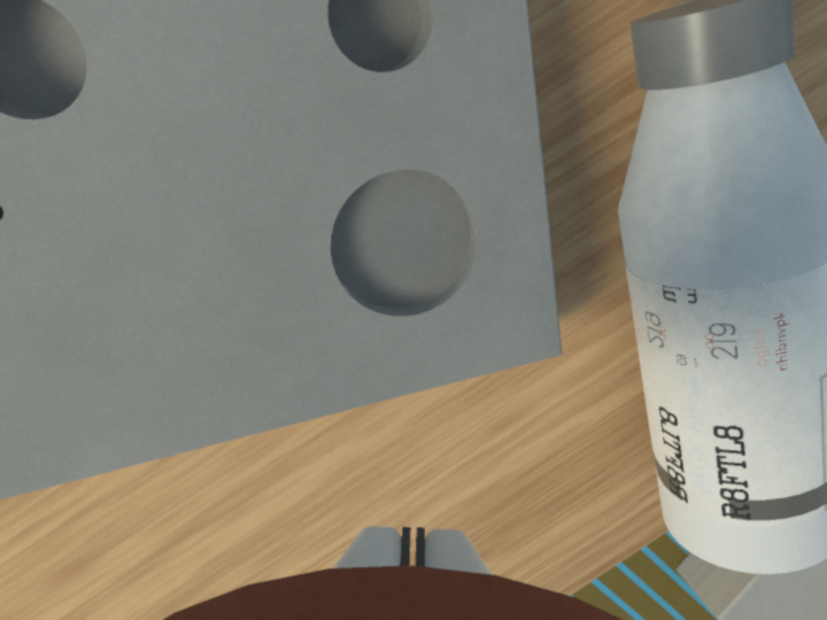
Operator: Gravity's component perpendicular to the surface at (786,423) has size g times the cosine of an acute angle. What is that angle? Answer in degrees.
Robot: 10 degrees
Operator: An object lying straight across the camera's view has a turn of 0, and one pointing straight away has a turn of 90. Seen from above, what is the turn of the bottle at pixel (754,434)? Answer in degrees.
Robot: 75 degrees
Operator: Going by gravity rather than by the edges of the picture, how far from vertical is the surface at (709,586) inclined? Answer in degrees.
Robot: 0 degrees
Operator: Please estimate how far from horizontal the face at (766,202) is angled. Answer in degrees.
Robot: 23 degrees
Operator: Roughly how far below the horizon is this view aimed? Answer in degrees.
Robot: 67 degrees
